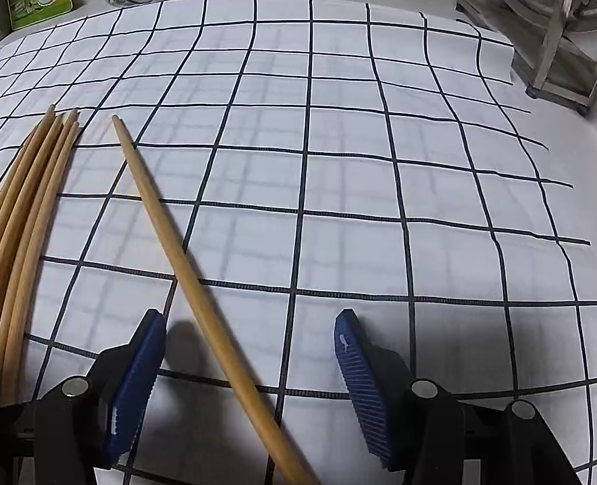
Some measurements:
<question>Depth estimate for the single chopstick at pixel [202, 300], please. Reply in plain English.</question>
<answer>The single chopstick at pixel [202, 300] lies at roughly 12.8 cm from the camera.</answer>
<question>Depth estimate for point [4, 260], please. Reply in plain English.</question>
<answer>Point [4, 260] lies at roughly 12.5 cm from the camera.</answer>
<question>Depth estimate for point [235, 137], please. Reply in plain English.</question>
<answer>Point [235, 137] lies at roughly 18.2 cm from the camera.</answer>
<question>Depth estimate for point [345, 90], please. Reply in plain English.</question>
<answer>Point [345, 90] lies at roughly 21.2 cm from the camera.</answer>
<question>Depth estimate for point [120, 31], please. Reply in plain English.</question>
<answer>Point [120, 31] lies at roughly 25.8 cm from the camera.</answer>
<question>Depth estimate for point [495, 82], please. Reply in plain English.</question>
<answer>Point [495, 82] lies at roughly 23.7 cm from the camera.</answer>
